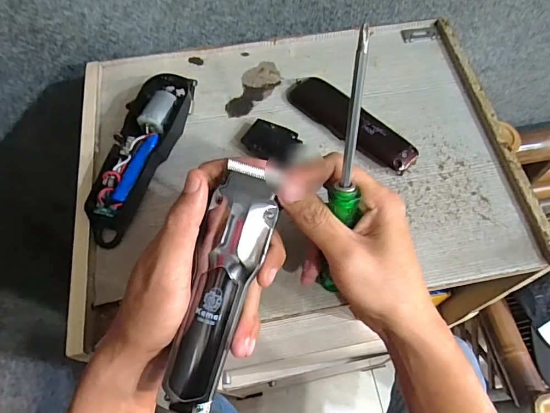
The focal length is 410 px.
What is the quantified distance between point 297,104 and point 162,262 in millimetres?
234

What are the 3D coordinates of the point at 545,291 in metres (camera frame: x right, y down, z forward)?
(0.525, 0.165, 0.752)

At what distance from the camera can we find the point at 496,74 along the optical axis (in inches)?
24.31

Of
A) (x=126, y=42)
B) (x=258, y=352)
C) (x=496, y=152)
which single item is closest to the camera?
(x=496, y=152)

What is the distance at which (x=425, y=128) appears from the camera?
0.397 m

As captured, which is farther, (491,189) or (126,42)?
(126,42)

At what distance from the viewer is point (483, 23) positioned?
52.8 cm

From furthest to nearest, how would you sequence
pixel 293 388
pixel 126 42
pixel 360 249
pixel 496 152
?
pixel 293 388 → pixel 126 42 → pixel 496 152 → pixel 360 249

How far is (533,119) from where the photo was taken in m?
0.742

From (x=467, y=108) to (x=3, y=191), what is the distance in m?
0.623

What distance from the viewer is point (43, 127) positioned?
2.075ft

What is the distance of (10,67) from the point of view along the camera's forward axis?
48.5 cm

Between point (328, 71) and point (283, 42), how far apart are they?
6.4 cm

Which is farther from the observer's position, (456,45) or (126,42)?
(126,42)

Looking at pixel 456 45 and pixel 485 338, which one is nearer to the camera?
pixel 456 45

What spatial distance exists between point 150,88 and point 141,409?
0.277 metres

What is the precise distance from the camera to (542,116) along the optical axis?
739mm

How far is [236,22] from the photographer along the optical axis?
47.6cm

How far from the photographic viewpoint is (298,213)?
0.274m

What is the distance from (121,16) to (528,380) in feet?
2.744

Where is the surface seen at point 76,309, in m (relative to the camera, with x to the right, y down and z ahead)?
(-0.152, 0.079, 0.330)

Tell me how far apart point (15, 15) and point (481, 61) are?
1.938 feet

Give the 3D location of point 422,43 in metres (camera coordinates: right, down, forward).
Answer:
(0.167, -0.184, 0.448)
